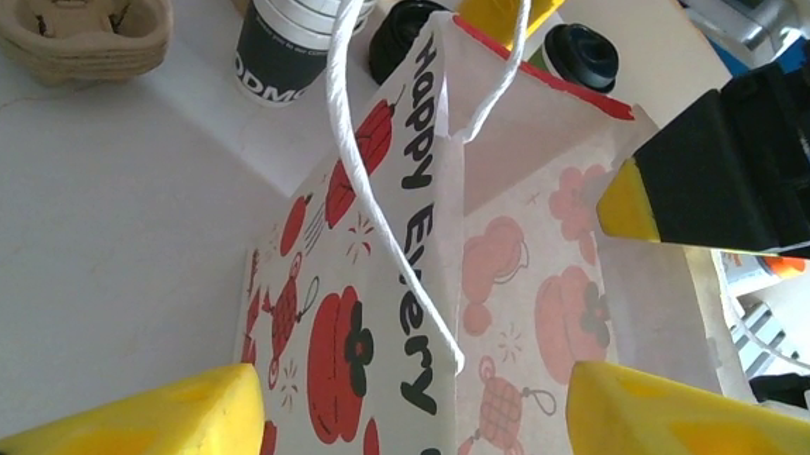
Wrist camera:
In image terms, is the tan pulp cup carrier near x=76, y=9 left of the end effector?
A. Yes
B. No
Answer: A. Yes
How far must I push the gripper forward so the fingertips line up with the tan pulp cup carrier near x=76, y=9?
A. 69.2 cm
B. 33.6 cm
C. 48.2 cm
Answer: B. 33.6 cm
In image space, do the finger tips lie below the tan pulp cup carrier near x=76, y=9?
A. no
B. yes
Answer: B. yes
